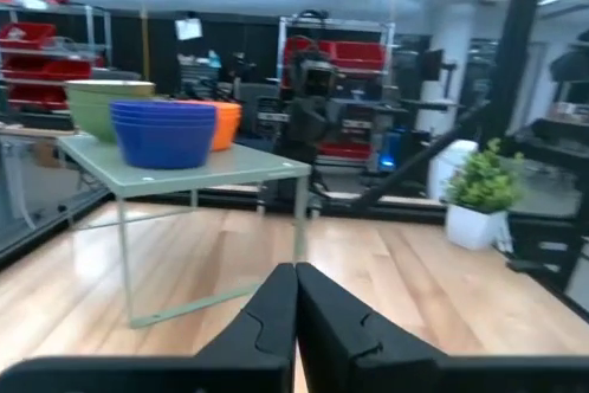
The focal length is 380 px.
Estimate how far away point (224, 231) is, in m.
0.653
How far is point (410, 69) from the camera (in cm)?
355.1
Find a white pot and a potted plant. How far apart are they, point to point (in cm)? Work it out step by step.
White pot: at (473, 226), depth ~ 62.1 cm
Potted plant: at (484, 193), depth ~ 59.6 cm
Offset across the image ~ 5.3 cm
Depth offset = 62.1 - 59.6 = 2.5 cm
Distance = sqrt(offset across the image**2 + depth offset**2) = sqrt(5.3**2 + 2.5**2) = 5.9 cm
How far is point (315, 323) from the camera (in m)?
0.079
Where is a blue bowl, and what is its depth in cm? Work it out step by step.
Pixel: (157, 147)
Opposite edges: (118, 145), (210, 146)
Apparent span = sqrt((210 - 118)**2 + (146 - 145)**2) = 92 px
Real span ~ 9.6 cm
Depth = focal length * real span / apparent span = 380 * 9.6 / 92 = 39.7 cm
